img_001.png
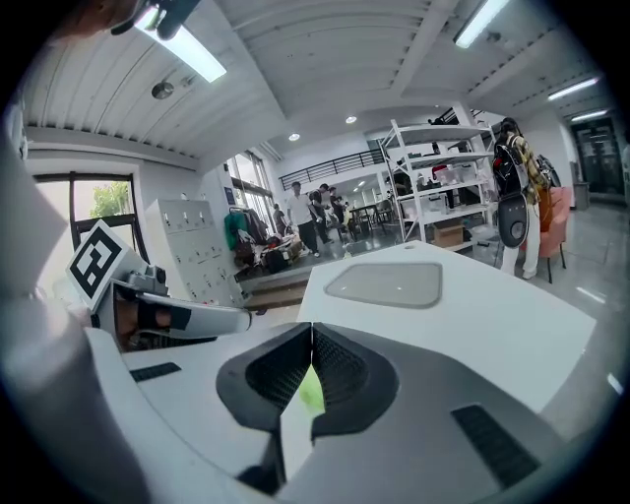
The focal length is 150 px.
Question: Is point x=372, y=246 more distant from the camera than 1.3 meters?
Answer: Yes.

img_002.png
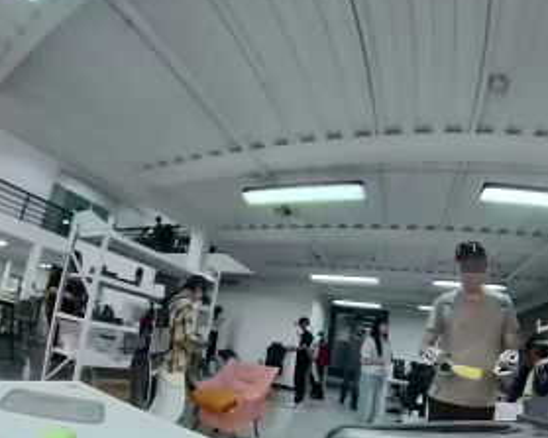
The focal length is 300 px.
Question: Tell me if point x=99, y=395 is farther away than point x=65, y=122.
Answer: No.

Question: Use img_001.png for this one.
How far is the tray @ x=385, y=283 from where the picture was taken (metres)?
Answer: 0.42 meters.

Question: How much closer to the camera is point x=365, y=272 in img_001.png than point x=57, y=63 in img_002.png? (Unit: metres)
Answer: 1.36 meters.

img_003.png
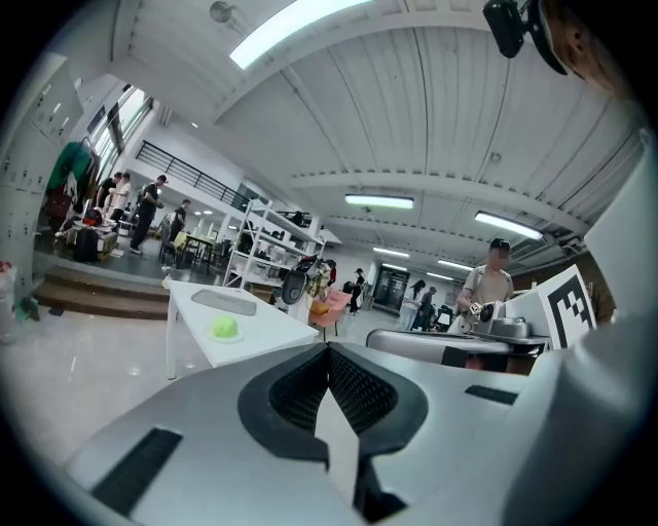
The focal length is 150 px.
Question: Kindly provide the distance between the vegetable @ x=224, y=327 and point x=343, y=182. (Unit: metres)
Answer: 2.63 meters.

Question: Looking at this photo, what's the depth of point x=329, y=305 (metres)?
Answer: 2.66 meters.

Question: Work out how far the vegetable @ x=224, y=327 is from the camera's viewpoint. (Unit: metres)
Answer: 0.47 meters.

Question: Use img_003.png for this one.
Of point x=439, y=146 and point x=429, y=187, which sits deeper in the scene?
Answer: Point x=429, y=187.

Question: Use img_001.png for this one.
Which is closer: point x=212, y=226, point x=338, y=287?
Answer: Point x=338, y=287.

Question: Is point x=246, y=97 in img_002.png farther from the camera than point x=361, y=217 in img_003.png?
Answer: No.

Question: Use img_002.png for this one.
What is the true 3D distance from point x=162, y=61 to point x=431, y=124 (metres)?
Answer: 2.03 meters.

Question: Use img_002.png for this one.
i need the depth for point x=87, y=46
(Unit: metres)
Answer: 1.81 meters.

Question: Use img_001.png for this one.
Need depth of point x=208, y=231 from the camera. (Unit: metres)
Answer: 1.91 meters.

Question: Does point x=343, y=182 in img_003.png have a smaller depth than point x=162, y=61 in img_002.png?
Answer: No.

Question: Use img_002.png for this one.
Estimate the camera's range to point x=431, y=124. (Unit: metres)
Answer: 2.26 meters.

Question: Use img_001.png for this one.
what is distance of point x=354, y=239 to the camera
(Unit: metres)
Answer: 3.18 meters.

